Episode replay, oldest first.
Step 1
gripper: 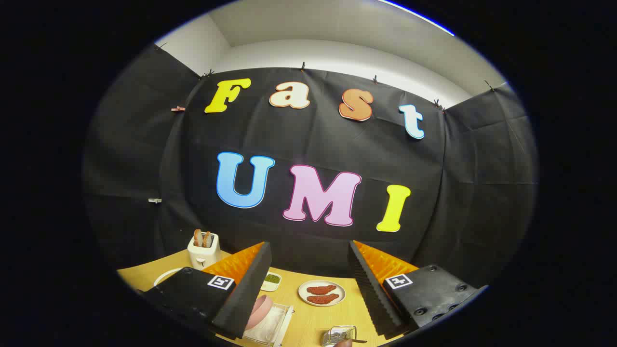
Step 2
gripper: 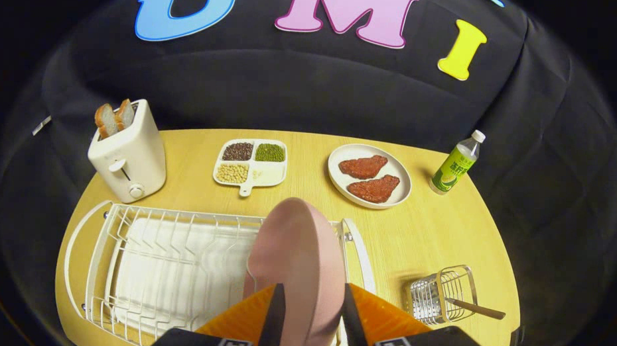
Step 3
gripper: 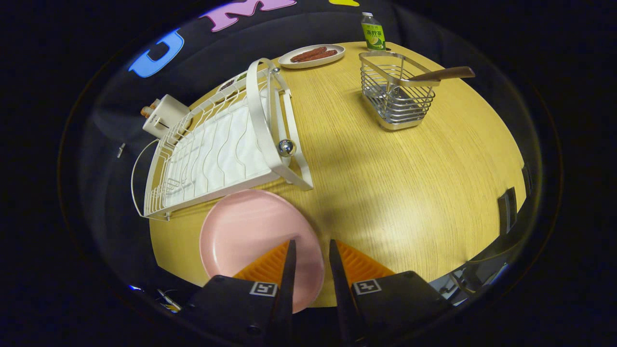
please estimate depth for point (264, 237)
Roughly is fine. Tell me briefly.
That's 182 millimetres.
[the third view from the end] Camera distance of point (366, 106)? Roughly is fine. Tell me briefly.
That's 796 millimetres.
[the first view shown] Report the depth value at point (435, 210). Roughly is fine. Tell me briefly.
About 776 millimetres from the camera.
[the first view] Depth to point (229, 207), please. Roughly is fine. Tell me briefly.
Around 734 millimetres.
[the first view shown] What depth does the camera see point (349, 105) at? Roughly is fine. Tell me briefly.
792 millimetres, roughly.
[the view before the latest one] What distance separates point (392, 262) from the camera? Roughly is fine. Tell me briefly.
About 331 millimetres.
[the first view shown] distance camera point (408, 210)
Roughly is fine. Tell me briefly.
782 millimetres or so.
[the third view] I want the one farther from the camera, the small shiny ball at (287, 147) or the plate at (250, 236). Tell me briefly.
That would be the plate.
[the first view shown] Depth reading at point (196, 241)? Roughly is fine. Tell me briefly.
Roughly 458 millimetres from the viewpoint.
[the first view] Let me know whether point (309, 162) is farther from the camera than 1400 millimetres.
no
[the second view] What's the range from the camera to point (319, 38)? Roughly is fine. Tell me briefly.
Somewhere near 444 millimetres.
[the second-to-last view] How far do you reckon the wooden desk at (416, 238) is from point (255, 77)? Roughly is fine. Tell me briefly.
Roughly 580 millimetres.
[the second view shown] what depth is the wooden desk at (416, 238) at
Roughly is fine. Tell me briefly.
The wooden desk at (416, 238) sits about 377 millimetres away.
